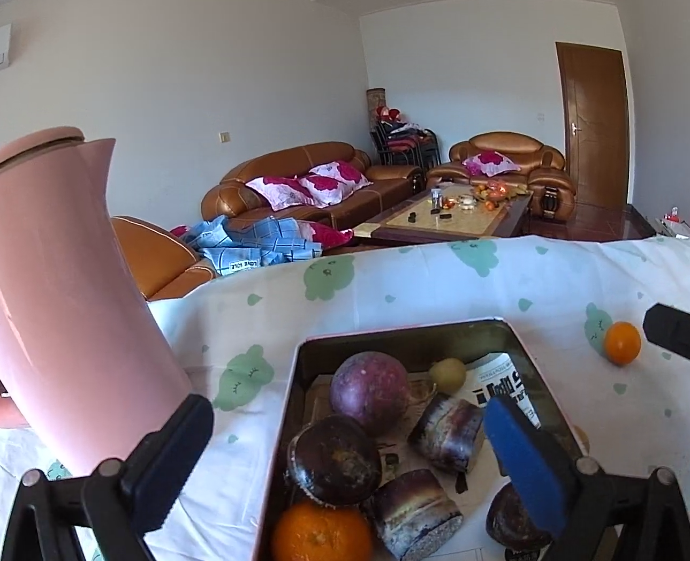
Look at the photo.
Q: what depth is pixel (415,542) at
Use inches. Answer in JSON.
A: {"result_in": 3.9}
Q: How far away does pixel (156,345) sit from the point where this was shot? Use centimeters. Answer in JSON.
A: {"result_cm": 20.0}
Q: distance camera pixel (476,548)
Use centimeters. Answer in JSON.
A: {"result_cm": 11.2}
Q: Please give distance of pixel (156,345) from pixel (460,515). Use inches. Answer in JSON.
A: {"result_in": 8.4}
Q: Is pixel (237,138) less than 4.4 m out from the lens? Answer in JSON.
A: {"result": true}
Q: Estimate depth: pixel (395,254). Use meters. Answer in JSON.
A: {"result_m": 0.293}
